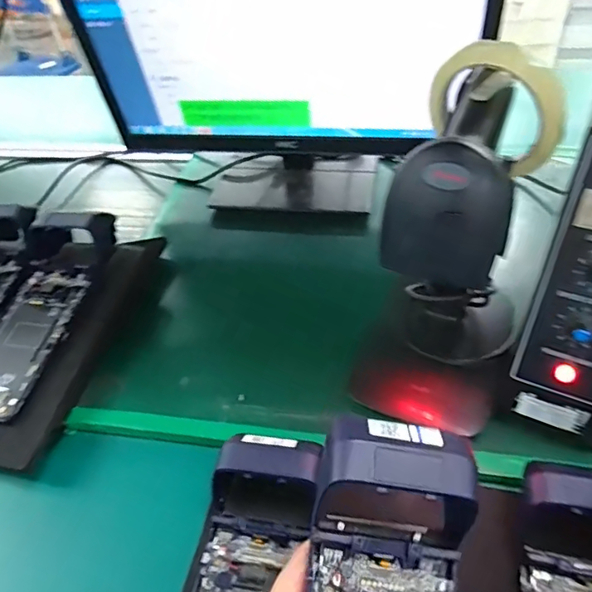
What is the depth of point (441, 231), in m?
0.329
